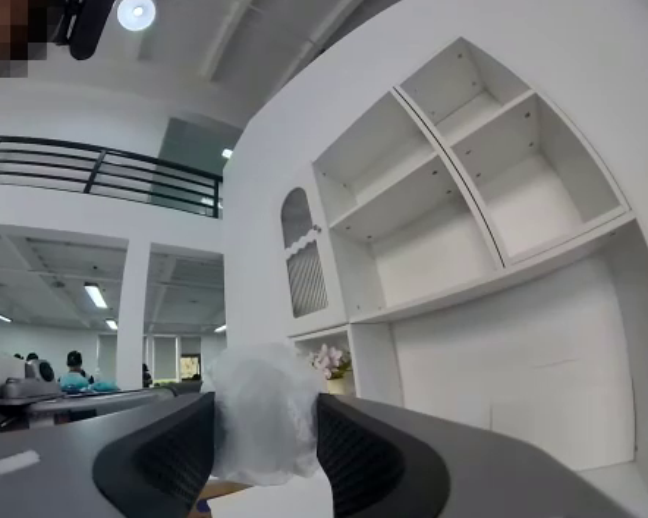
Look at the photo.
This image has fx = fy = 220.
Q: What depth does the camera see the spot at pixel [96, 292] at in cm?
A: ~206 cm
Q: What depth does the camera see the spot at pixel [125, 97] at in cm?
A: ~217 cm
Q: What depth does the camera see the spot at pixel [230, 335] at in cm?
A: ~180 cm
